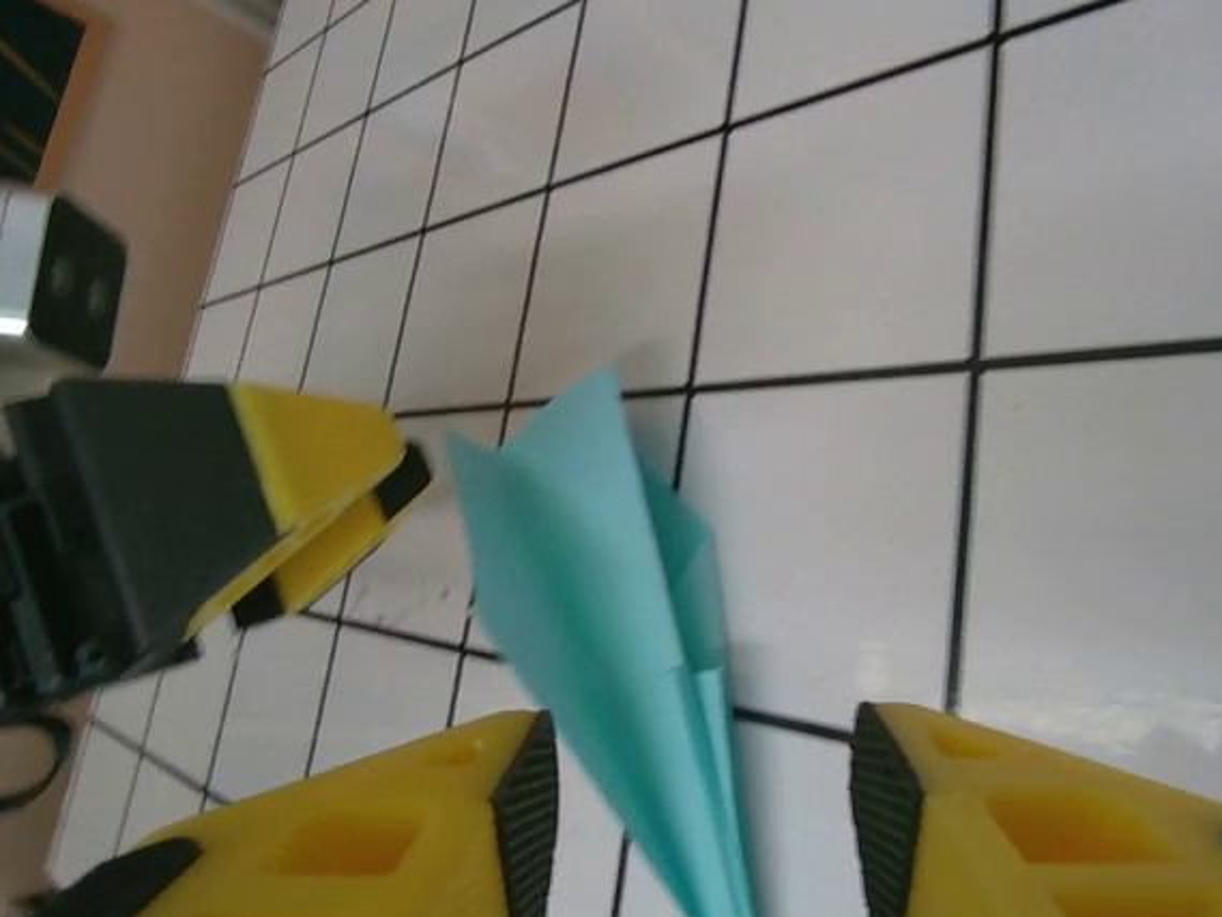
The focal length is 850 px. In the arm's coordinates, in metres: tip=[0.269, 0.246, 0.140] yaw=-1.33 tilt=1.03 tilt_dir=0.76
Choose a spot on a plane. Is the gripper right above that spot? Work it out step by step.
Plane: at (606, 613)
Where the gripper would land: (1082, 757)
Error right in the picture ≈ -0.125 m
Error up in the picture ≈ 0.044 m
Picture right, in the arm's axes = (cos(yaw), sin(yaw)) = (cos(-1.33), sin(-1.33)) = (0.238, -0.971)
Picture up, in the arm's axes = (-sin(yaw), cos(yaw)) = (0.971, 0.238)
Move = error right · picture right + error up · picture up = -0.125 · (0.238, -0.971) + 0.044 · (0.971, 0.238) = (0.013, 0.132) m
New position = tip + move = (0.269, 0.246) + (0.013, 0.132) = (0.282, 0.378) m
Length of the move = √(0.013² + 0.132²) = 0.133 m
Lined up (within 0.02 m)? 0.133 ≥ 0.02, so no
